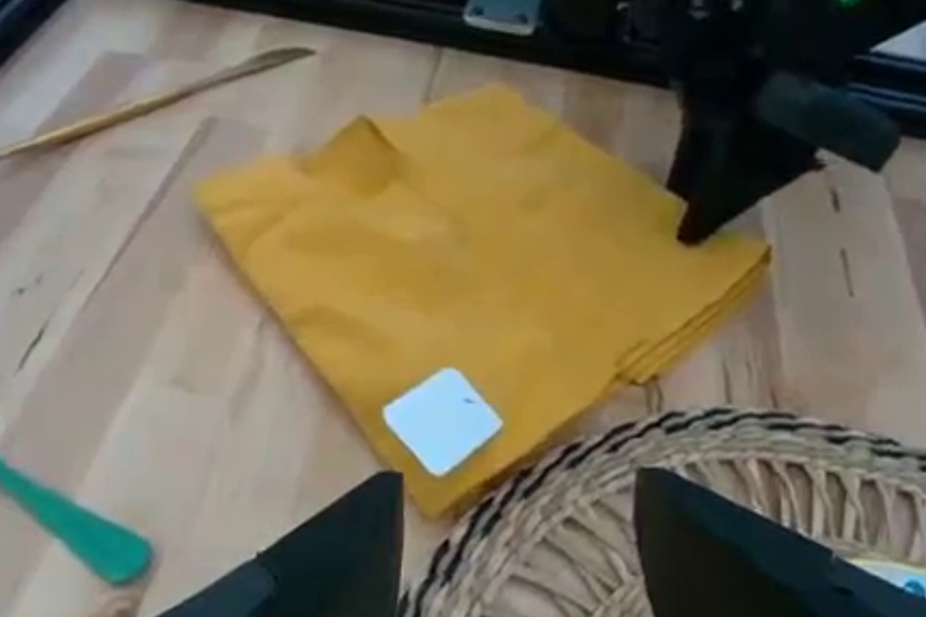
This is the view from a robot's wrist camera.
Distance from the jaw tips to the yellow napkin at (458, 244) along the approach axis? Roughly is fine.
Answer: 285mm.
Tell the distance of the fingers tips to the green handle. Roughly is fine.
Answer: 232mm.
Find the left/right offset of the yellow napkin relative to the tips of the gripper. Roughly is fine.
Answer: Left 13mm.
